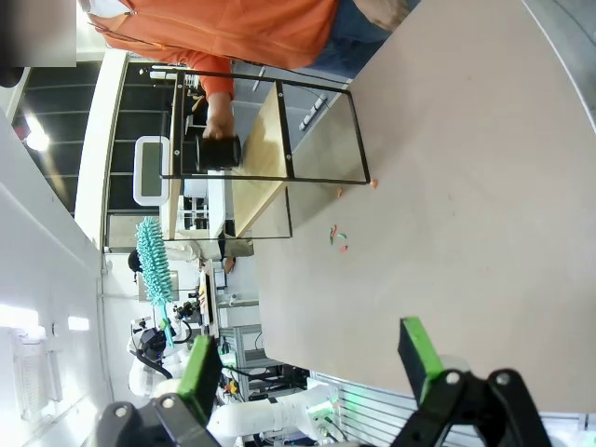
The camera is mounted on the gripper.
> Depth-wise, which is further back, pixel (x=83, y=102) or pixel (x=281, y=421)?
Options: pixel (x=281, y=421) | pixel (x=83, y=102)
pixel (x=83, y=102)
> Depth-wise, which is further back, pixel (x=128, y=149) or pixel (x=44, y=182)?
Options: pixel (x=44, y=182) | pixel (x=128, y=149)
pixel (x=128, y=149)
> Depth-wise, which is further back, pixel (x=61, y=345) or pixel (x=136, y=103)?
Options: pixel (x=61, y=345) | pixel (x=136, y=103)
pixel (x=136, y=103)
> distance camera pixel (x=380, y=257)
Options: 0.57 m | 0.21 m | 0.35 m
0.57 m
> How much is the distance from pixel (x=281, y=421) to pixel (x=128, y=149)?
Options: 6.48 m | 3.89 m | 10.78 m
6.48 m
